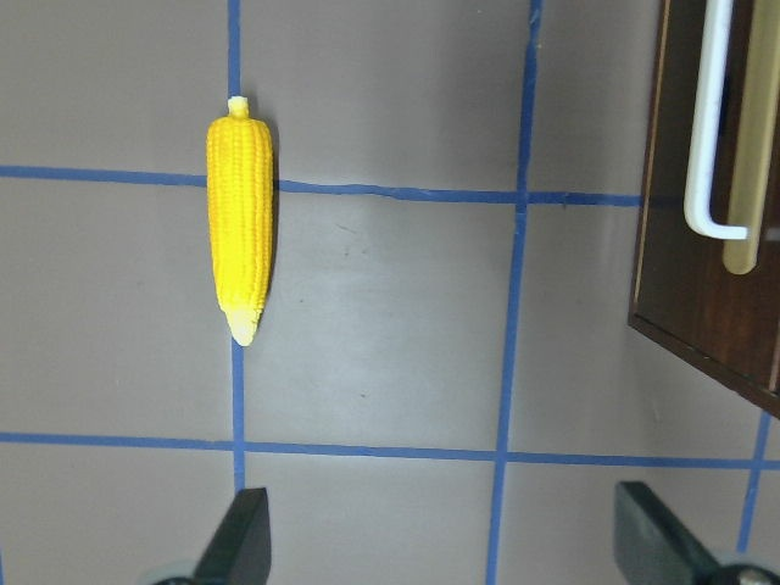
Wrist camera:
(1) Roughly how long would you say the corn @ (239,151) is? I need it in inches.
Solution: Maybe 7.8 inches.
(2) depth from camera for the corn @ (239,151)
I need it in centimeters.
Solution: I'd say 42.6 centimeters.
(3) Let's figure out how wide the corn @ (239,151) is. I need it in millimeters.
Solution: Around 48 millimeters across.
